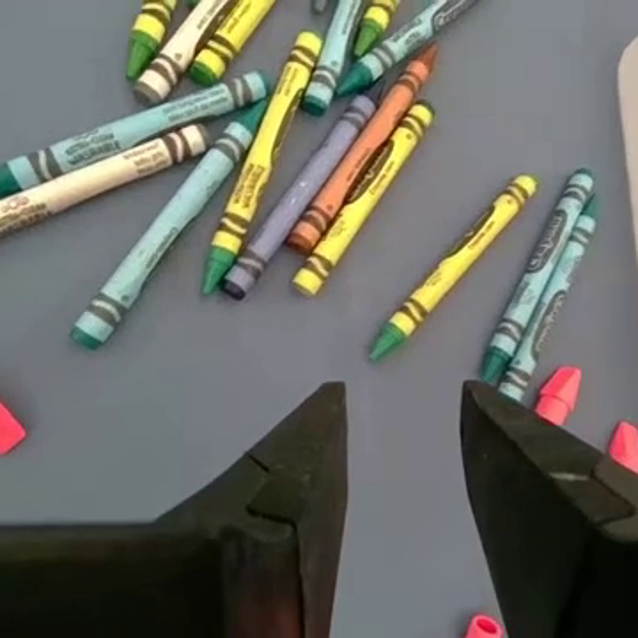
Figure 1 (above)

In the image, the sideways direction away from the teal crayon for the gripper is right.
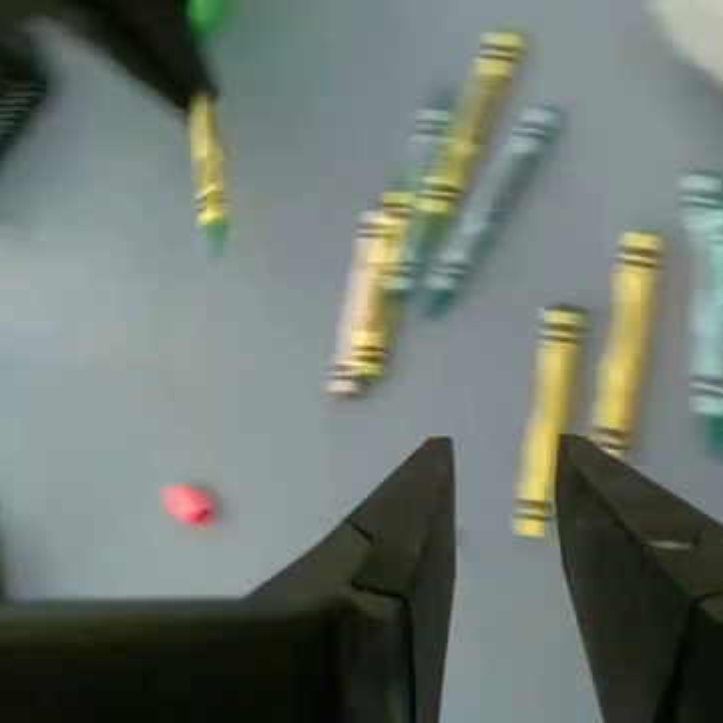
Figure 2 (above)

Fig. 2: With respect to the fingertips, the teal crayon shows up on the right side of the frame.
